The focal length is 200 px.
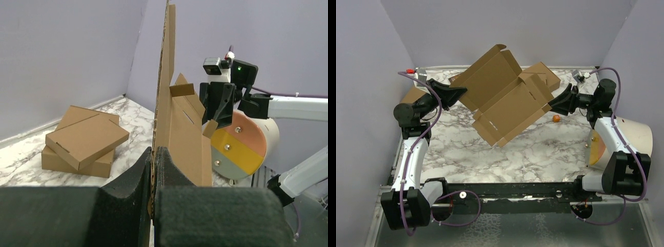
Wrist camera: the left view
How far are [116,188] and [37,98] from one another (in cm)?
69.3

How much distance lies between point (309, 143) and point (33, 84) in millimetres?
1010

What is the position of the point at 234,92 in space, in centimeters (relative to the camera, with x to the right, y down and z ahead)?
(16.1, -8.0, 47.5)

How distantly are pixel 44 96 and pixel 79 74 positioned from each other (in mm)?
152

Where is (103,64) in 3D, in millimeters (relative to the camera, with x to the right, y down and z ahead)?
(-260, -255, 830)

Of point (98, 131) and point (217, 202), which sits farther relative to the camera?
point (98, 131)

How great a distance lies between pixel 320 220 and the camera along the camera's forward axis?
2.405 feet

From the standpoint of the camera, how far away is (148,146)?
779mm

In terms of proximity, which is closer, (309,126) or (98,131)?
(98,131)

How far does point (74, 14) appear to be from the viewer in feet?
1.996

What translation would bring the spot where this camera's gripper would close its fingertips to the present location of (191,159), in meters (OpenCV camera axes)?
(0.052, 0.039, 0.205)

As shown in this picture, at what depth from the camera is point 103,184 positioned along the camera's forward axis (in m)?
0.573

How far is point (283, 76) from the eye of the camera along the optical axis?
0.737 meters

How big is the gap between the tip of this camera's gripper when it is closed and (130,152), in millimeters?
589

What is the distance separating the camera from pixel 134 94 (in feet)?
3.559

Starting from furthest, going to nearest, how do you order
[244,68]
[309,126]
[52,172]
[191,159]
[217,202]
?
[309,126] → [52,172] → [244,68] → [191,159] → [217,202]

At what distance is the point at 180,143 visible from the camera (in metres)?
0.333

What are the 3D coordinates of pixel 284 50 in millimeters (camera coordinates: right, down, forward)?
(421, -268, 704)

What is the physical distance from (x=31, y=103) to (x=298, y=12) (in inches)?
35.75

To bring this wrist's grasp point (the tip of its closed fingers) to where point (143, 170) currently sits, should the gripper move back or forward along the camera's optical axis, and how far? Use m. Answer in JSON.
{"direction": "back", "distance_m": 0.052}

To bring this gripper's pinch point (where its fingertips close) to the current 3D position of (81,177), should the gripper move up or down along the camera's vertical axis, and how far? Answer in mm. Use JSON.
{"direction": "down", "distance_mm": 128}

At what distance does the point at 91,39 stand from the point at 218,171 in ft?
2.178

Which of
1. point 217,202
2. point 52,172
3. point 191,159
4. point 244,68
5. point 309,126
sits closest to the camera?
point 217,202

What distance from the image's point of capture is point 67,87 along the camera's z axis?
725 millimetres

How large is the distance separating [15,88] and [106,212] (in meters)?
0.676

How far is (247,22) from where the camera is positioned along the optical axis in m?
0.724

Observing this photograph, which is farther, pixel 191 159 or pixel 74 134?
pixel 74 134
